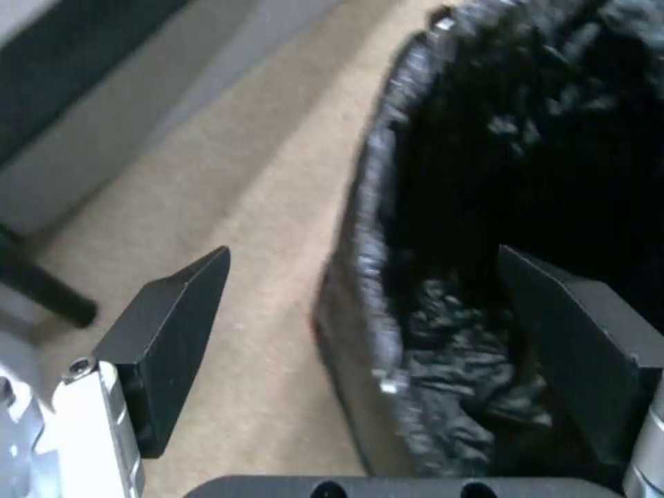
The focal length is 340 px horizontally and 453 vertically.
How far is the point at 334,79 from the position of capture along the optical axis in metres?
0.540

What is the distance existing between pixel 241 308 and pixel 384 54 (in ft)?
1.263

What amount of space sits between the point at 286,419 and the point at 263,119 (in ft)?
1.135

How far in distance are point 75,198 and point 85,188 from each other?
0.90 inches

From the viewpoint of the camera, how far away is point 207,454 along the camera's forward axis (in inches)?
15.14

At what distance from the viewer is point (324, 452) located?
0.349 m

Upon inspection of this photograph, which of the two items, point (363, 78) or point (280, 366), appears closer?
point (280, 366)

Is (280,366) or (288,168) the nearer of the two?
(280,366)

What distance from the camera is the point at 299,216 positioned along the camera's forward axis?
46.4cm

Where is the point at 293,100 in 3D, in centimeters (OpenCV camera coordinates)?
(-6.4, -18.0, 53.7)

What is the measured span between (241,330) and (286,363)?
6.7 cm

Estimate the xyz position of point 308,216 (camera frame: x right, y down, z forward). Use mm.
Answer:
(-34, -36, 463)

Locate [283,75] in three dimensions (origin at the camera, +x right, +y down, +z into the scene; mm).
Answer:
(-82, -218, 556)

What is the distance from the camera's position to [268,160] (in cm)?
50.7

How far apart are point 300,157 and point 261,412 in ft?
0.886

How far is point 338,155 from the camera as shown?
0.494m

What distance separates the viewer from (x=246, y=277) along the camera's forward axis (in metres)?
0.437

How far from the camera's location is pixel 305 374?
1.254 feet

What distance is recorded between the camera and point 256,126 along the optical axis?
1.768 feet

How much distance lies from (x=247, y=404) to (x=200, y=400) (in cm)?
6.7

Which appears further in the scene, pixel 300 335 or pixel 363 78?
pixel 363 78
